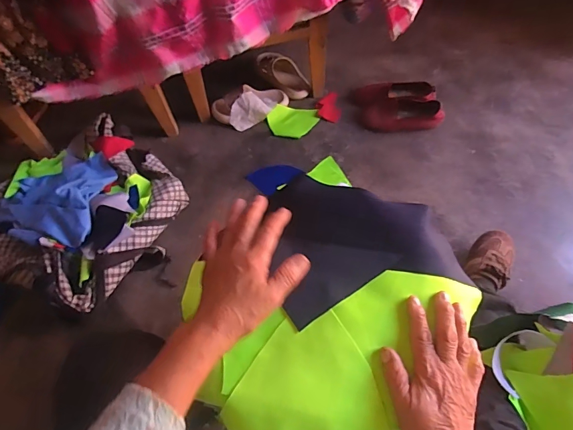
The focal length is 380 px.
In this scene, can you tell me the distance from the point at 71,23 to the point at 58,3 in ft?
0.135

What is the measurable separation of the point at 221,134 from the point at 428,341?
0.897 m

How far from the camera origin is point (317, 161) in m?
1.075

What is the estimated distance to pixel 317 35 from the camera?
100.7 cm

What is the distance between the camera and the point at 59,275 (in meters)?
0.842

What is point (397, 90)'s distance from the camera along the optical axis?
1.116 metres

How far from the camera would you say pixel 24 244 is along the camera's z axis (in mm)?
907

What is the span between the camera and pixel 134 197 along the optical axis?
37.24 inches

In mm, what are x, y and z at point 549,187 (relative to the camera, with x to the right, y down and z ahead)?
(704, -73, 1021)

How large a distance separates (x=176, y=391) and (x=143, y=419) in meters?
0.030

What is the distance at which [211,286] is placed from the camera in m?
0.382

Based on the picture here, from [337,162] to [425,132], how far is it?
282 millimetres

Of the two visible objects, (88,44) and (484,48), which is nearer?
(88,44)

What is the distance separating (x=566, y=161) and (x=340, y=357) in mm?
1021

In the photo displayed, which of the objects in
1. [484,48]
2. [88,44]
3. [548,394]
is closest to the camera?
[548,394]

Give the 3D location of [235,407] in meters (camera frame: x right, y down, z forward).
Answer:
(-0.052, 0.198, 0.395)

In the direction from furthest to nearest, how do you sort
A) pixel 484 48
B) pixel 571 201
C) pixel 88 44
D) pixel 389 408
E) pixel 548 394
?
pixel 484 48 > pixel 571 201 > pixel 88 44 > pixel 548 394 > pixel 389 408

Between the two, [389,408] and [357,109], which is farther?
[357,109]

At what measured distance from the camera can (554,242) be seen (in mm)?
962

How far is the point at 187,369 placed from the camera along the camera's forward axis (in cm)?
32.0

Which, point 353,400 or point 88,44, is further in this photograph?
point 88,44

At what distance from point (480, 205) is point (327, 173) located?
412mm

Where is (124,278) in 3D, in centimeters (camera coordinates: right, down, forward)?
(-37.7, 14.7, 89.6)
